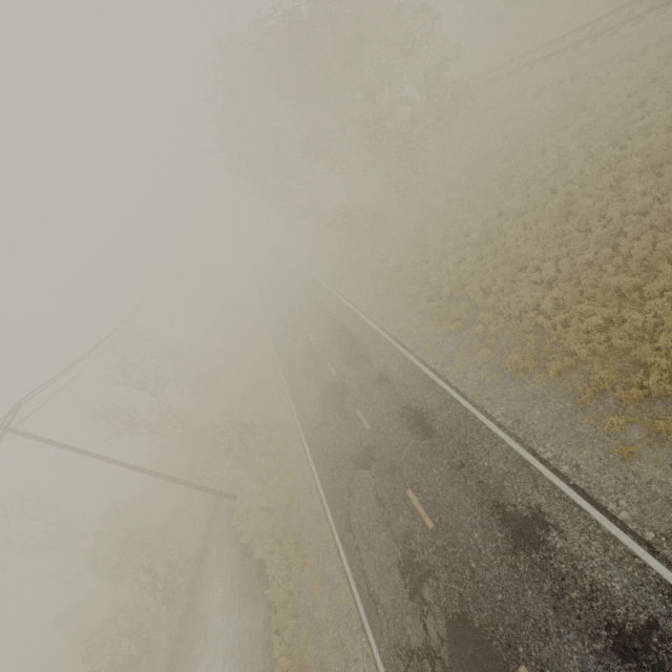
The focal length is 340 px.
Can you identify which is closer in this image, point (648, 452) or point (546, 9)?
point (648, 452)

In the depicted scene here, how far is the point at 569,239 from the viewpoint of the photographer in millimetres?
13094

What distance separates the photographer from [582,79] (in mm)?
17797

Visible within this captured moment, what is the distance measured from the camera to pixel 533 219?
14914 millimetres

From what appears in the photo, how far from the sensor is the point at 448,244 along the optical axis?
18312mm

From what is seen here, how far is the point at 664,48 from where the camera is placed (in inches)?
579

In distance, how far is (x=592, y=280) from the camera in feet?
37.1

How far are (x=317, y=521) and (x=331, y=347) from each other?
10.2 metres

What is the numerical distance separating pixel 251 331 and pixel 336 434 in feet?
78.5

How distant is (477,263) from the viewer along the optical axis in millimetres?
16328

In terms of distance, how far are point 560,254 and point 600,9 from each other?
64.4ft

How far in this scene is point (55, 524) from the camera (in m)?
28.2

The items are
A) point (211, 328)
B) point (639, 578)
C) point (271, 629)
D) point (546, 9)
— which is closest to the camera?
point (639, 578)

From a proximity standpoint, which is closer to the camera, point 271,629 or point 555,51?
point 271,629

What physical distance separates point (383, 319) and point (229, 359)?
902 inches

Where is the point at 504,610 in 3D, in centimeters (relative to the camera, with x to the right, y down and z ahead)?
(409, 667, 816)

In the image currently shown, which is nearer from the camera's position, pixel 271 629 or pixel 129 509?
pixel 271 629

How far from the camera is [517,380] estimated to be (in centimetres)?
1148

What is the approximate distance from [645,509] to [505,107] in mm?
24495

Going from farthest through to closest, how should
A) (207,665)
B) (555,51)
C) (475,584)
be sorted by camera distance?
(555,51) > (207,665) > (475,584)
